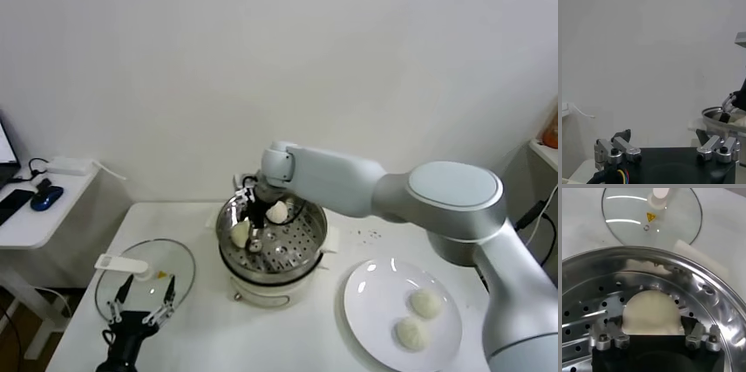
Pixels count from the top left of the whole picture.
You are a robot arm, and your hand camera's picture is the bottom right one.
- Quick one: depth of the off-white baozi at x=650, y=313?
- 0.223 meters or so.
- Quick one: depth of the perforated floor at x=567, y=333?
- 0.203 meters or so.
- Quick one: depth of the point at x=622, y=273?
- 0.231 meters or so.
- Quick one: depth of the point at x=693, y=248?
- 0.456 meters or so.
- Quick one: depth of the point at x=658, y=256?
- 0.188 meters or so.
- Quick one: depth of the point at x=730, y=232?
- 0.502 meters or so.
